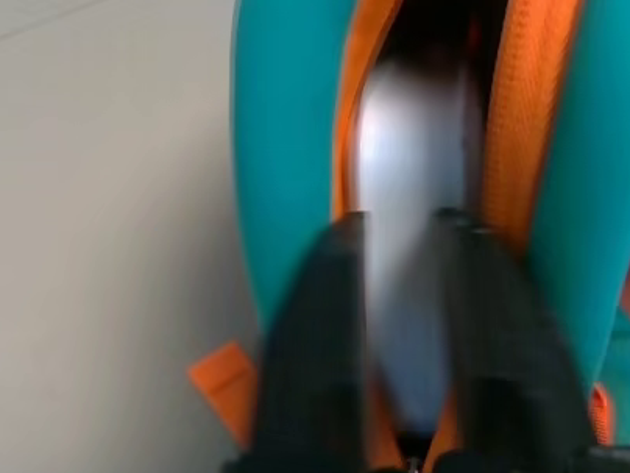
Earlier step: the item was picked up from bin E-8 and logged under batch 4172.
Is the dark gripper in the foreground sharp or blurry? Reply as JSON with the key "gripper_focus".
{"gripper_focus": "blurry"}

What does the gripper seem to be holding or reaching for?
A blurry silvery-grey object

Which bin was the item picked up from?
Bin E-8

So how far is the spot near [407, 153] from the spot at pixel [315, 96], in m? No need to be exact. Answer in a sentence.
Measured in 3D, the distance from the spot near [407, 153] to the spot at pixel [315, 96] is 0.02 m.

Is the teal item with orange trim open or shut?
It is open.

